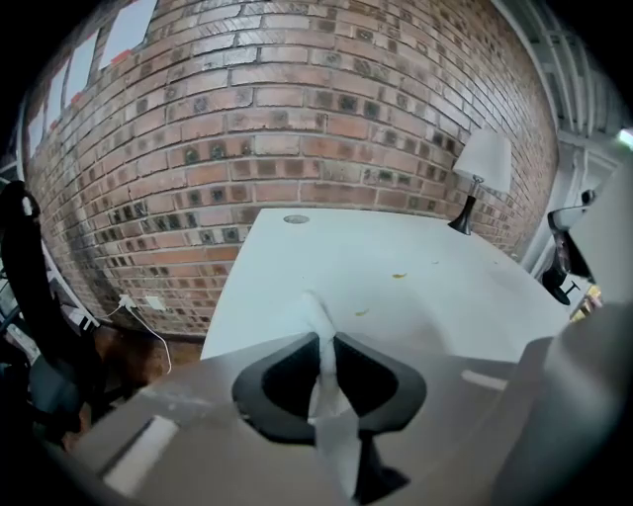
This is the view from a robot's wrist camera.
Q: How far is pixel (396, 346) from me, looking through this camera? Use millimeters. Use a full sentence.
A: The depth of pixel (396, 346) is 113 millimeters.
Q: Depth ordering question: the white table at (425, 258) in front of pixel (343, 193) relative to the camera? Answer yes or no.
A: yes
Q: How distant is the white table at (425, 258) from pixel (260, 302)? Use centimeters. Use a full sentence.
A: The segment joining pixel (260, 302) and the white table at (425, 258) has a length of 27.5 centimeters.
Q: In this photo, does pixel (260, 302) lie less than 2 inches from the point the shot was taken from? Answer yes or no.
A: no
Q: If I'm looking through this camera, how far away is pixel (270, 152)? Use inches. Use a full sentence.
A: Pixel (270, 152) is at a depth of 12.5 inches.
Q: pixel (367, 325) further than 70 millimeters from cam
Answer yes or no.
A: yes
